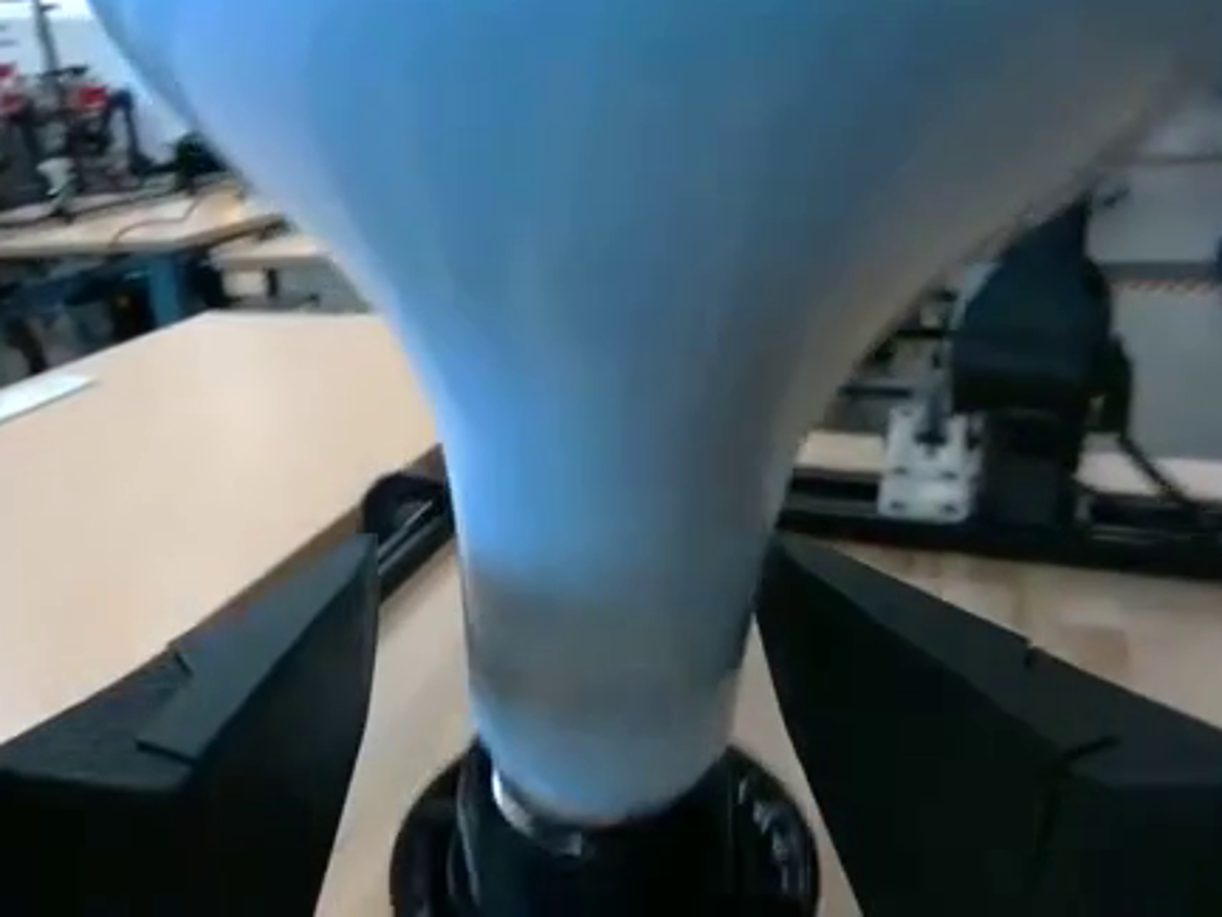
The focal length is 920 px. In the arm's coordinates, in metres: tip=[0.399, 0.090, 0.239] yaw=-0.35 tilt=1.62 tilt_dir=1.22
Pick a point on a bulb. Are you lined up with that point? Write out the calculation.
Bulb: pixel (670, 43)
Where the gripper would land if lowered straight down: below the picture
Gap right in the picture ≈ 0.008 m
Gap up in the picture ≈ -0.032 m, after correcting for the viewing angle (in raw pixels, the point is above the landing spot)
Picture right, in the arm's axes = (cos(yaw), sin(yaw)) = (cos(-0.35), sin(-0.35)) = (0.939, -0.343)
Picture up, in the arm's axes = (-sin(yaw), cos(yaw)) = (0.343, 0.939)
Move = gap right · picture right + gap up · picture up = 0.008 · (0.939, -0.343) + (-0.032) · (0.343, 0.939) = (-0.003, -0.033) m
New position = tip + move = (0.399, 0.090) + (-0.003, -0.033) = (0.396, 0.057) m
Length of the move = √((-0.003)² + (-0.033)²) = 0.033 m
Lined up (within 0.02 m)? 0.033 ≥ 0.02, so no
